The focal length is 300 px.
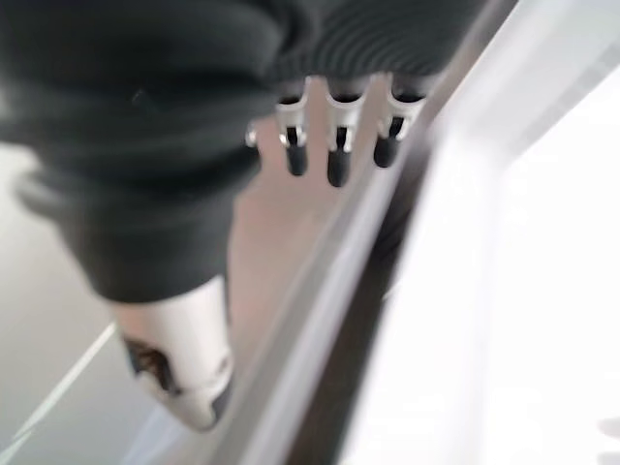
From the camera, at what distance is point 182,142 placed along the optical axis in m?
0.056

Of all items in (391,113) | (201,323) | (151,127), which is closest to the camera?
(151,127)

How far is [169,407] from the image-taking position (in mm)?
88

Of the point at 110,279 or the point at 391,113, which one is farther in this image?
the point at 391,113

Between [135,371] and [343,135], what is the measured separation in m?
0.156

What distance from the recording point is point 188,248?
0.216ft

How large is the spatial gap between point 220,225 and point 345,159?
145 millimetres

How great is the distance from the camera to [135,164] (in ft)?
0.183

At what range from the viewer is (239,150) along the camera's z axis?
6.4 centimetres

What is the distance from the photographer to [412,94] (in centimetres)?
10.9

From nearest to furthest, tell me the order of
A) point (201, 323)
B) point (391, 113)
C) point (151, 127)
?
point (151, 127) < point (201, 323) < point (391, 113)

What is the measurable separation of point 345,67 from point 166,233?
2.10 inches

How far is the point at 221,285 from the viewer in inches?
3.05

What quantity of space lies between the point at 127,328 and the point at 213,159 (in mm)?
45

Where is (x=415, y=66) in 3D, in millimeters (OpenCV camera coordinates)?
(28, -43, 73)

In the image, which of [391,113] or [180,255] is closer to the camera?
[180,255]

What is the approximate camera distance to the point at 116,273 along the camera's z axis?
0.065m

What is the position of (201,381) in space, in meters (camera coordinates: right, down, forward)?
(-0.026, 0.037, 0.084)

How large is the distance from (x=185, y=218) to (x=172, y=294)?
0.064ft

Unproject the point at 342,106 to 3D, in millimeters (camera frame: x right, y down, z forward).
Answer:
(23, -70, 151)

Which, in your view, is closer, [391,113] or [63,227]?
[63,227]

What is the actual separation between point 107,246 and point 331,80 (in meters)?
0.092

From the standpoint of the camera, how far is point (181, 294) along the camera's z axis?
7.0 cm
